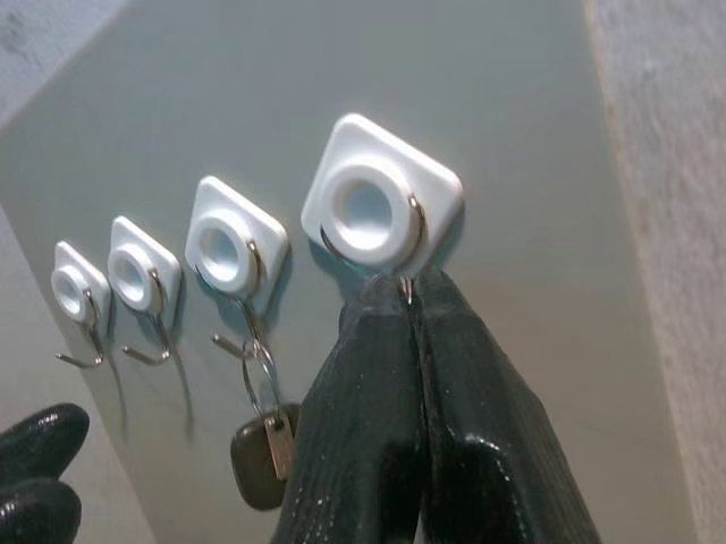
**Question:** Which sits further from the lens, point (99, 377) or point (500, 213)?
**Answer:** point (99, 377)

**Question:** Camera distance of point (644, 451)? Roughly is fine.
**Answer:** 0.11 metres

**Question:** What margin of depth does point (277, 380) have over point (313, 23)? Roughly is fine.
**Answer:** 0.05 metres

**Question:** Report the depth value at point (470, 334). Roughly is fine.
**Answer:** 0.07 metres

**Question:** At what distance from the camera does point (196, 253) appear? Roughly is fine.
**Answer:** 0.16 metres

